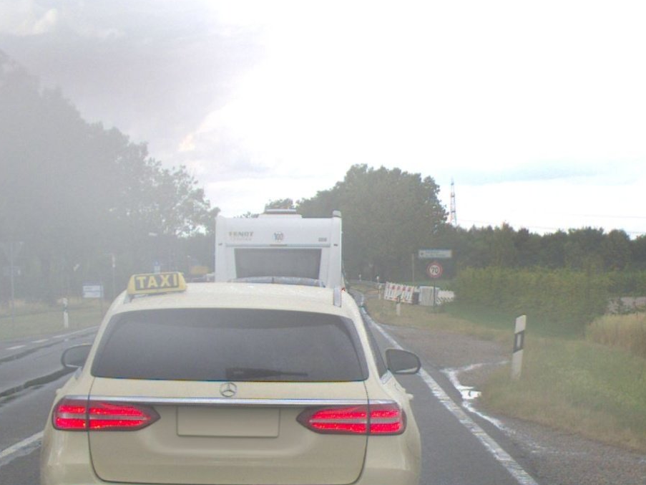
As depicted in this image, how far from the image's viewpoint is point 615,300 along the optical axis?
66208 mm

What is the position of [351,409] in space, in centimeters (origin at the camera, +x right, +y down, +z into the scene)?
(13, 74, 1090)

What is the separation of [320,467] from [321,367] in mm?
441

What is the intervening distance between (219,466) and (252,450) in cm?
21

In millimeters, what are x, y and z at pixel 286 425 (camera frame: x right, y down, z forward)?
(-161, 810, 10922)

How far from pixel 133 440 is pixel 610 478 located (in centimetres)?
879

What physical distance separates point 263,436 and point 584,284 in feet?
209

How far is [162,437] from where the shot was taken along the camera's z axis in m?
10.9

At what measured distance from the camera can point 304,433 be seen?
1084 cm

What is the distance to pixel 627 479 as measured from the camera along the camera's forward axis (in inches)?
751

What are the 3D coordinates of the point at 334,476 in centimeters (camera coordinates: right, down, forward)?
(5, 103, 1089)

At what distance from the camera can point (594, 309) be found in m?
70.1

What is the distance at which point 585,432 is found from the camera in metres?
23.4

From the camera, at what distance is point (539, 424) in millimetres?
24959

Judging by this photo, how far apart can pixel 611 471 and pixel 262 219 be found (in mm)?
24354

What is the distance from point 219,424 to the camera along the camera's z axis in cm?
1085

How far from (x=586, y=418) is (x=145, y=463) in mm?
14076

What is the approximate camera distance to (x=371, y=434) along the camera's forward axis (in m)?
10.9
